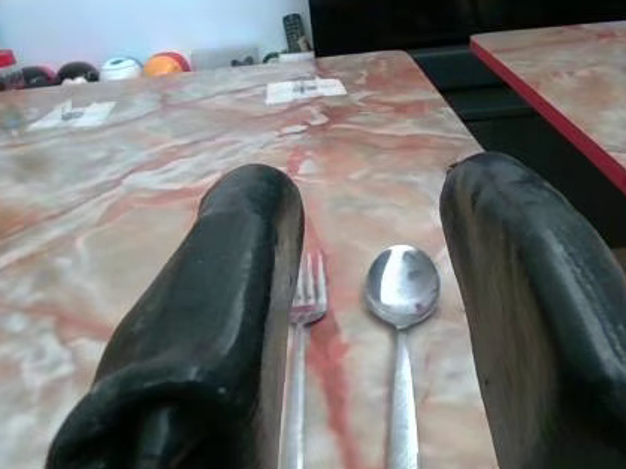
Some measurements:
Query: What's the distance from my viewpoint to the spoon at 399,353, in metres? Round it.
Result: 0.29 metres.
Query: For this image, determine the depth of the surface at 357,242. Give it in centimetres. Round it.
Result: 40 centimetres.
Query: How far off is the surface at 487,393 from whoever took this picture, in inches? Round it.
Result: 4 inches.
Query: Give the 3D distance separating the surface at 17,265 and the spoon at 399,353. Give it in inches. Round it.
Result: 11 inches.
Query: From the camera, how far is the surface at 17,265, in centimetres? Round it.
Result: 43 centimetres.
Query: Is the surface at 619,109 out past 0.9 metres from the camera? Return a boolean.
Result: False
